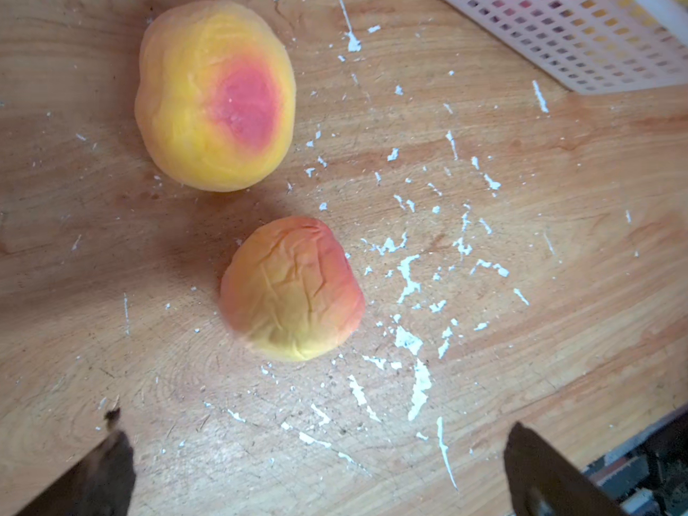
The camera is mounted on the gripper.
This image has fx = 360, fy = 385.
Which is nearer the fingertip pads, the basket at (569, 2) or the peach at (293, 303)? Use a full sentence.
Given the basket and the peach at (293, 303), the closer one to the gripper is the peach.

